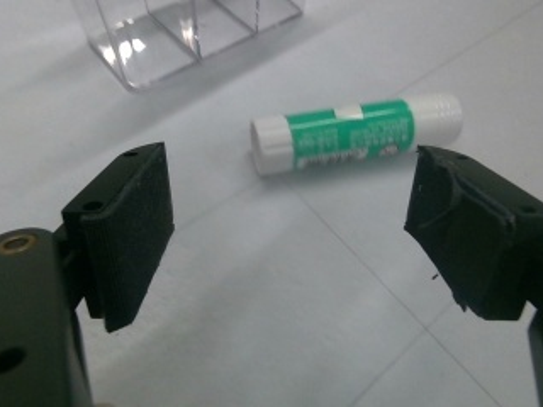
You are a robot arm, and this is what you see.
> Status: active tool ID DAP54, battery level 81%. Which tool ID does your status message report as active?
DAP54
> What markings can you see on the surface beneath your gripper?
Thin, straight dark lines cross the pale surface.
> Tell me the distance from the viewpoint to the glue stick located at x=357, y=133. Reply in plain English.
162 mm.
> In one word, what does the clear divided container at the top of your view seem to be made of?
Plastic
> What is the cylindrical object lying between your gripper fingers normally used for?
Sticking paper together
